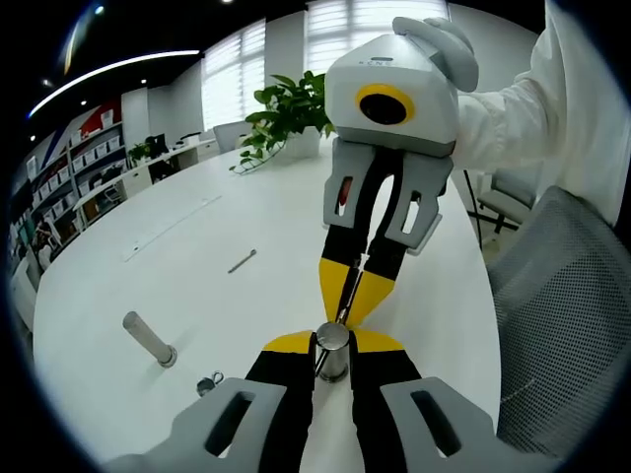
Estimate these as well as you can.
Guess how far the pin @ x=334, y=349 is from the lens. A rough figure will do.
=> 0.11 m
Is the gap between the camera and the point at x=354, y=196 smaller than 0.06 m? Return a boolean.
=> False
